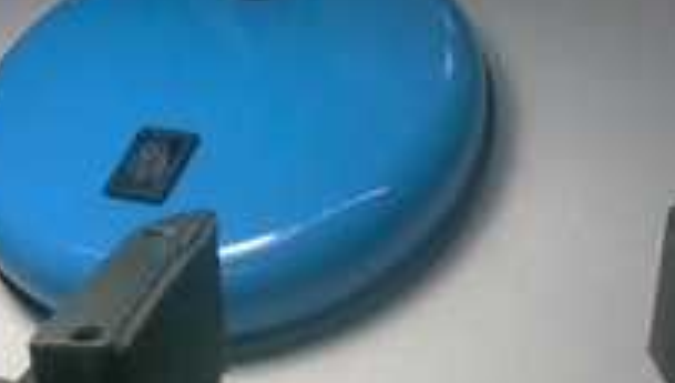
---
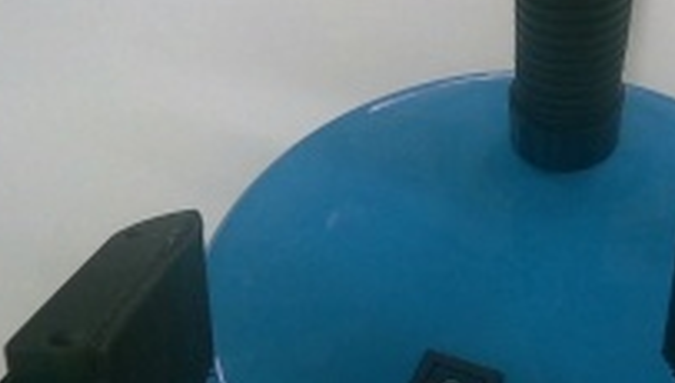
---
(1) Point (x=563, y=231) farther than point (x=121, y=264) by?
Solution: ~62 millimeters
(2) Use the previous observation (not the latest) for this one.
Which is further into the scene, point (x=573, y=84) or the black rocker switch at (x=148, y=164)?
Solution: Point (x=573, y=84)
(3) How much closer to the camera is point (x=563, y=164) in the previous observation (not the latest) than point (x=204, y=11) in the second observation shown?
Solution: 93 millimeters
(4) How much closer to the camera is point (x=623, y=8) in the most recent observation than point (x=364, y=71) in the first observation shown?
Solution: 50 millimeters
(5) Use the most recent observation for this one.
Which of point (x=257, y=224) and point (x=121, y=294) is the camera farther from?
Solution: Point (x=257, y=224)
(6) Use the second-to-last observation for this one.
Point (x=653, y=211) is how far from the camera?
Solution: ~174 millimeters
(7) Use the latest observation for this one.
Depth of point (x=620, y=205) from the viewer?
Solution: ~150 millimeters
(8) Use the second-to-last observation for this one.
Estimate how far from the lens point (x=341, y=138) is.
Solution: ~173 millimeters
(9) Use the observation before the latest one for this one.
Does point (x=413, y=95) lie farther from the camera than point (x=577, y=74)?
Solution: No
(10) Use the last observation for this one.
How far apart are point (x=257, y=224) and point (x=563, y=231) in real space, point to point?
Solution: ~67 millimeters
